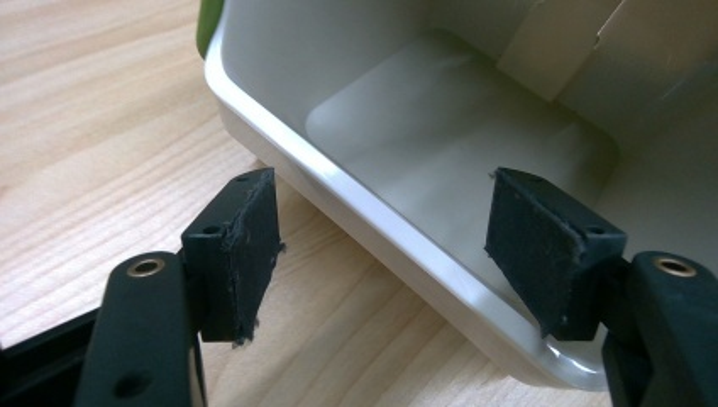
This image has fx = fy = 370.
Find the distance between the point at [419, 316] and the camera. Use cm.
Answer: The point at [419, 316] sits about 14.3 centimetres away.
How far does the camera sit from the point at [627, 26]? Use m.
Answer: About 0.160 metres from the camera.
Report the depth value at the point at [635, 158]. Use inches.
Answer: 6.9 inches, roughly.
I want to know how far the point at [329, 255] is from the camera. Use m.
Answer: I'd say 0.150 metres.
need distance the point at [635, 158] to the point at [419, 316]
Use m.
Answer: Just about 0.132 metres.
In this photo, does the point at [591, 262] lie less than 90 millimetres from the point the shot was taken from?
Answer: yes
